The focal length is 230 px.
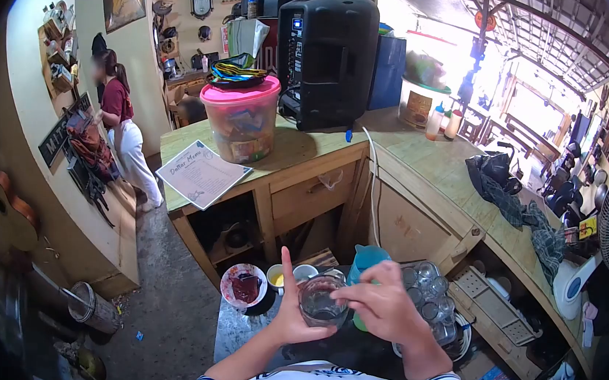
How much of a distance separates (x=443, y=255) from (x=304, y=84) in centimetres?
84.2

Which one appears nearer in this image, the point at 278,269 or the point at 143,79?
the point at 278,269

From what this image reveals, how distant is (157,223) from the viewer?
1.830 metres

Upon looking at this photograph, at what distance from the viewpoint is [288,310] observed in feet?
1.043

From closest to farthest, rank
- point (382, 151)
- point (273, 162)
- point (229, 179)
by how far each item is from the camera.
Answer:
point (229, 179) < point (273, 162) < point (382, 151)

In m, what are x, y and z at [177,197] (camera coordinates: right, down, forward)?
(-0.391, 0.026, 0.615)

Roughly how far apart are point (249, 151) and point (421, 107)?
0.779 metres

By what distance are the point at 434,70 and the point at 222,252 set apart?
3.871 feet

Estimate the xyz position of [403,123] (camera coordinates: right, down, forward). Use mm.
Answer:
(486, -323, 999)

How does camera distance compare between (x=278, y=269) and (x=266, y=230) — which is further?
(x=266, y=230)

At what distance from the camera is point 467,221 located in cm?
59.5

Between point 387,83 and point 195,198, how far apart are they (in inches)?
44.96

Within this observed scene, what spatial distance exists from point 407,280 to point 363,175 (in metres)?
0.516

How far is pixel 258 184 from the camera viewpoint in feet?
2.342

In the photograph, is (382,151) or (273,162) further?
(382,151)

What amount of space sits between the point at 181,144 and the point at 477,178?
47.05 inches

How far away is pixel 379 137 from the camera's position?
888 millimetres

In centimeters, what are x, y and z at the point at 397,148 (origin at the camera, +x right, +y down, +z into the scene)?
(37.2, -16.5, 84.3)

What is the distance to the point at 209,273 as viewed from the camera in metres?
0.834

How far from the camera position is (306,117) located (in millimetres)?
855

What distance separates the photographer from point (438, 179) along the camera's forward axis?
711 mm

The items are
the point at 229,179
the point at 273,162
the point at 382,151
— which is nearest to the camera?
the point at 229,179

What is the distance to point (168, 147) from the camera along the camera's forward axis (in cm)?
81.0
